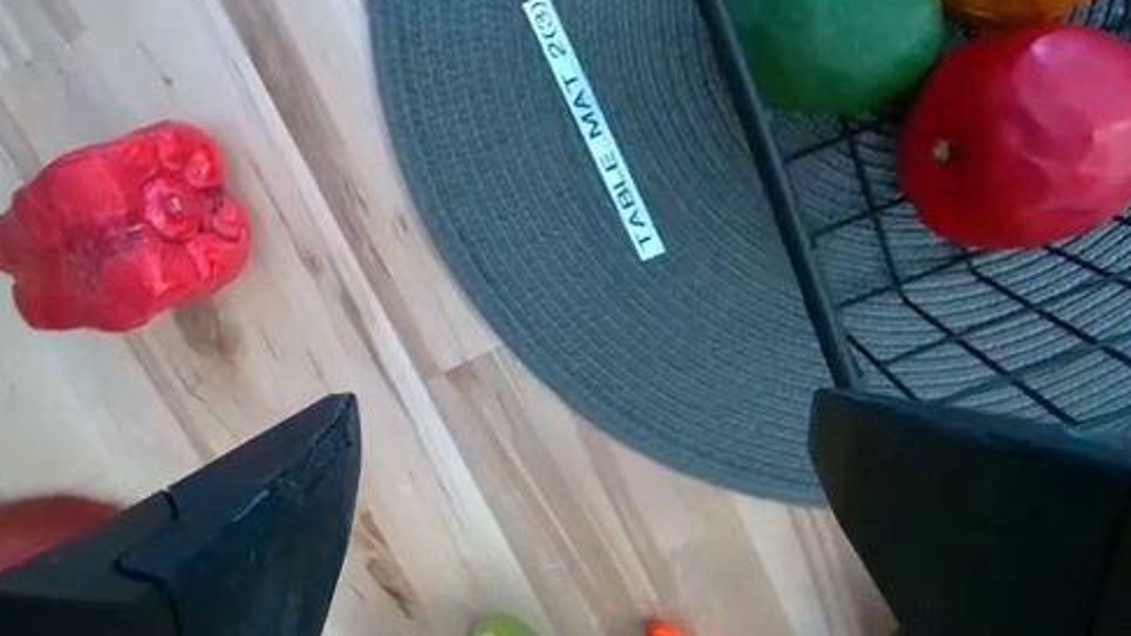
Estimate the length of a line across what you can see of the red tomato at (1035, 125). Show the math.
Physical span ~ 6.0 cm
Edge pixels: (1035, 26), (1035, 245)
Span in the image = 245 - 26 = 219 px
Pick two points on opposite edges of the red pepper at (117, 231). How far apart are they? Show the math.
Physical span ~ 5.1 cm
Edge pixels: (81, 150), (154, 314)
Span in the image = sqrt((154 - 81)**2 + (314 - 150)**2) = 180 px
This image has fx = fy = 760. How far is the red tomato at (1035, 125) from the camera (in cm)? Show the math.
Depth = focal length * physical span / span in the image = 760 * 6.0 / 219 = 20.8 cm
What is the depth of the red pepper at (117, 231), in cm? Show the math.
Depth = focal length * physical span / span in the image = 760 * 5.1 / 180 = 21.5 cm
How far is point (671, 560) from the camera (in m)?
0.302
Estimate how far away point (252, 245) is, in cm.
27.8
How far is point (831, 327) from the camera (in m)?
0.148
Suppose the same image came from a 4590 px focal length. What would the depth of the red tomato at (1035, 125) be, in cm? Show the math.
Depth = focal length * physical span / span in the image = 4590 * 6.0 / 219 = 125.8 cm
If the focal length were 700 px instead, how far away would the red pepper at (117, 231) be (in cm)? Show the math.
Depth = focal length * physical span / span in the image = 700 * 5.1 / 180 = 19.8 cm
